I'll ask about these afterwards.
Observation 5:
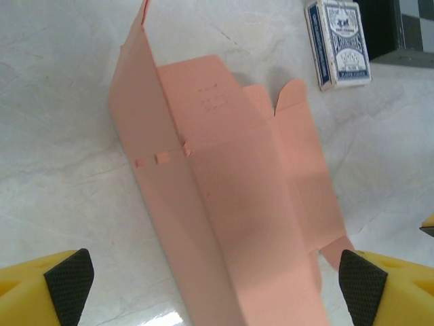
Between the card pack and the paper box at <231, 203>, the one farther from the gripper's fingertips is the card pack.
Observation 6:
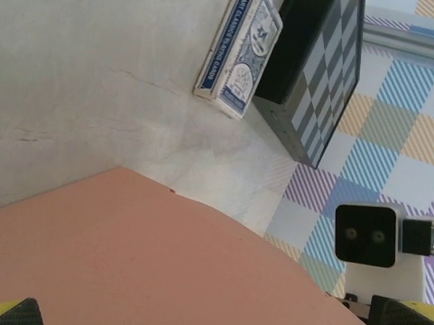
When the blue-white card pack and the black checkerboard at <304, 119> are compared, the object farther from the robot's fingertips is the black checkerboard.
